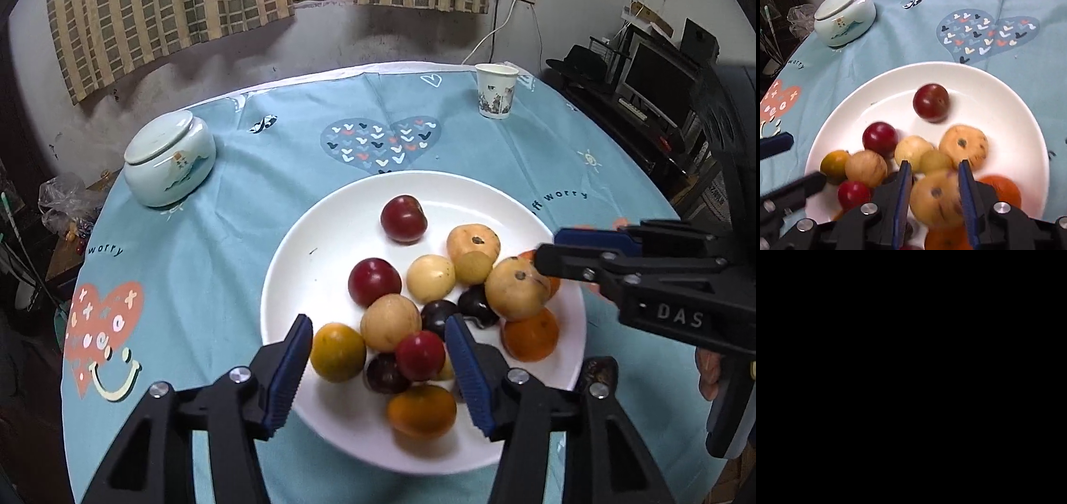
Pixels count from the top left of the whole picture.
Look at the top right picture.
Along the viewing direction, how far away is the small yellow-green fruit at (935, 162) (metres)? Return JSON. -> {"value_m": 0.18}
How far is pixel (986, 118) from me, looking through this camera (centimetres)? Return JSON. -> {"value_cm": 22}
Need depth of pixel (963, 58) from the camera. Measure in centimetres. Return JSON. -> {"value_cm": 29}
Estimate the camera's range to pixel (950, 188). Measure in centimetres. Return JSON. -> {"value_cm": 14}
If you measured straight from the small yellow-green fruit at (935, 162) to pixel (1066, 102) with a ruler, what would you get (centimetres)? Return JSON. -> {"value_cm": 17}
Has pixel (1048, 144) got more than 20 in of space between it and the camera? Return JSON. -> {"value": false}
